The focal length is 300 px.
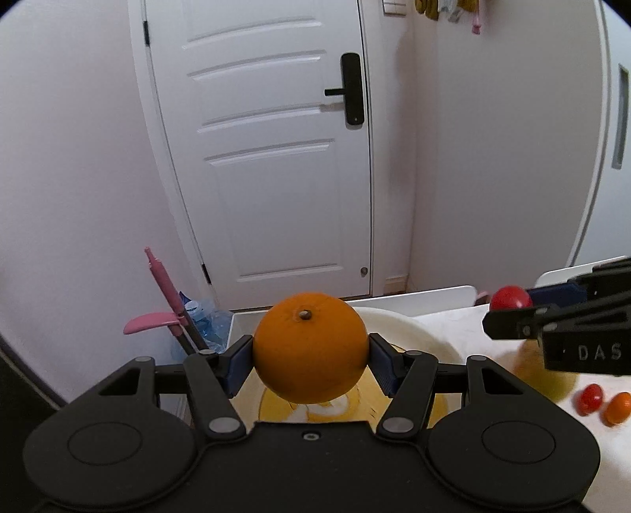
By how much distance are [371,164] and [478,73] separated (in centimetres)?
58.2

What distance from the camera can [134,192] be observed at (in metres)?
0.818

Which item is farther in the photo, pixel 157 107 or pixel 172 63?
pixel 157 107

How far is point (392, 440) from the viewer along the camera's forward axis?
0.183 feet

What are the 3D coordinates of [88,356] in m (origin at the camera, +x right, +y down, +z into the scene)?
(-0.533, 0.195, 0.532)

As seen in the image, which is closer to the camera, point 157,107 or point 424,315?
point 424,315

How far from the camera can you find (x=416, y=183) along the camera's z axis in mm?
1111

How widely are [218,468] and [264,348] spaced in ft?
0.272

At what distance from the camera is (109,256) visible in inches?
26.61

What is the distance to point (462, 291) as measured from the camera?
0.298 metres

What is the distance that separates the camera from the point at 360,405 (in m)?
0.234

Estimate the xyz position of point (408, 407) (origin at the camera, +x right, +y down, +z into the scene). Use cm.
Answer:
(2.5, 3.4, 6.7)

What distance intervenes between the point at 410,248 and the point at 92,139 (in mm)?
1310

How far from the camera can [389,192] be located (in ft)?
3.706

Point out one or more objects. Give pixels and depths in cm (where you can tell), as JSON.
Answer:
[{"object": "small orange fruit", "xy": [617, 409]}, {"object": "red tomato", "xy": [590, 397]}, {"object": "white door", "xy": [268, 150], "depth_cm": 100.3}]

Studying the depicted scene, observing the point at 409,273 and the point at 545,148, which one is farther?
the point at 409,273

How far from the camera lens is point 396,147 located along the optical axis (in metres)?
1.016

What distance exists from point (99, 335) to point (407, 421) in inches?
30.68
